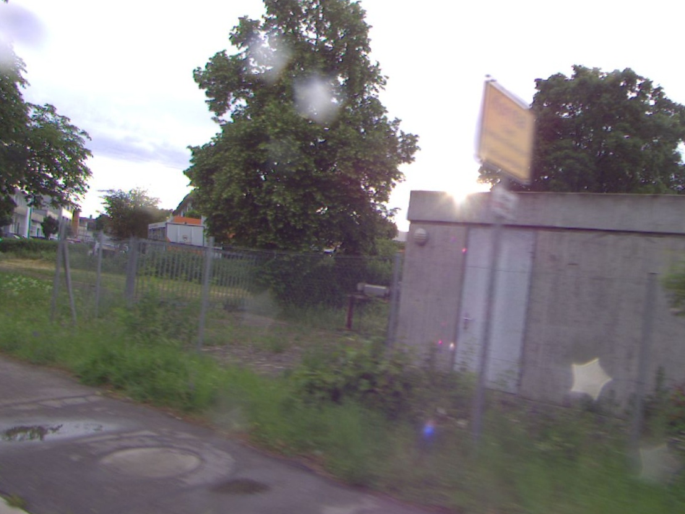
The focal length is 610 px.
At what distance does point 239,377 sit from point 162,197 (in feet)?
174

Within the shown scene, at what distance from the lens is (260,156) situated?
68.2ft

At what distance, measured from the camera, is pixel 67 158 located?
98.5 feet

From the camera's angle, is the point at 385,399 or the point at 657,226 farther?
the point at 657,226

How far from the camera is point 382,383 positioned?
6204 mm

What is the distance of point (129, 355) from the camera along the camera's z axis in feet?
23.8

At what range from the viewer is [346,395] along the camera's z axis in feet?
20.3

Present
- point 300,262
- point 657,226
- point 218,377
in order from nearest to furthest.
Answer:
point 218,377 → point 657,226 → point 300,262

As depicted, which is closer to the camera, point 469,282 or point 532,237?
point 532,237

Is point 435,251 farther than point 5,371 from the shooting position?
Yes

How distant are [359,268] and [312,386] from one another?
17980mm

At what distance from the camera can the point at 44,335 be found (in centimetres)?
860

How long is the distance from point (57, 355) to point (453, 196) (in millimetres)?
6148

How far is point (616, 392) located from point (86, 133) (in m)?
25.7

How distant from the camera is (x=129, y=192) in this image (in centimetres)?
5871

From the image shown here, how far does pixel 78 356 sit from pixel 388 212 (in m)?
16.2

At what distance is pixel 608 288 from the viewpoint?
840cm

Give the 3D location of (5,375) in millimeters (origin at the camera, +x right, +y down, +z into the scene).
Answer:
(-3588, 1260, 7229)

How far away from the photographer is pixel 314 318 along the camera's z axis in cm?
1949

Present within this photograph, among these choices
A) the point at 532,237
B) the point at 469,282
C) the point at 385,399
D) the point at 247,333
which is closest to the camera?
the point at 385,399

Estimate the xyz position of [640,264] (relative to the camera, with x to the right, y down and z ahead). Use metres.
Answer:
(4.21, 0.08, 8.15)

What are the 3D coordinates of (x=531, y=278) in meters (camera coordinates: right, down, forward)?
(2.95, 0.32, 9.26)

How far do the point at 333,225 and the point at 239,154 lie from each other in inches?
144
